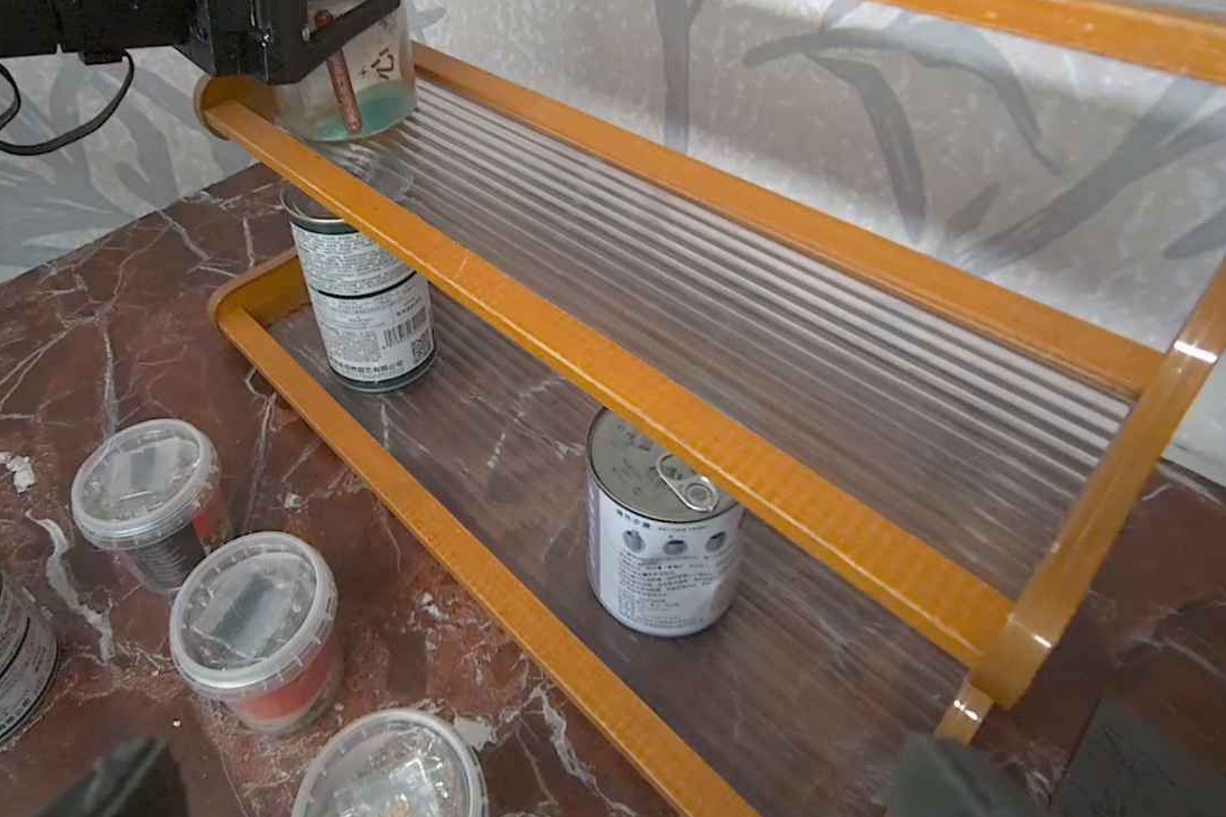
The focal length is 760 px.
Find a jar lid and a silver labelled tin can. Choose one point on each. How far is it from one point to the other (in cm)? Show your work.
Jar lid: pixel (145, 482), depth ≈ 39.2 cm
Silver labelled tin can: pixel (667, 519), depth ≈ 30.7 cm
Offset across the image ≈ 25.5 cm
Depth offset = 39.2 − 30.7 = 8.5 cm
Straight-line distance = √(offset across the image² + depth offset²) = √(25.5² + 8.5²) = 26.9 cm
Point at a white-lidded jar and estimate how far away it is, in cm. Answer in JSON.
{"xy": [391, 814], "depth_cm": 27.3}
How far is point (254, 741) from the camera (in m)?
0.353
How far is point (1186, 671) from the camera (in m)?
0.348
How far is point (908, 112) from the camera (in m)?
0.491
